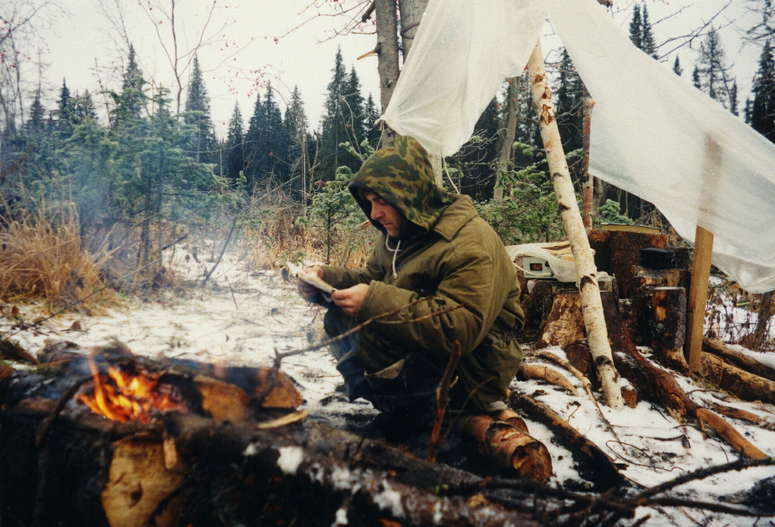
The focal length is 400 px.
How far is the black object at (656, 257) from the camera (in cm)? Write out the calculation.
Endpoints: (641, 258), (675, 258)
Actual span: about 31.5 cm
Span in the image = 675 - 641 = 34 px
Depth = focal length * actual span / span in the image = 400 * 31.5 / 34 = 370.6 cm
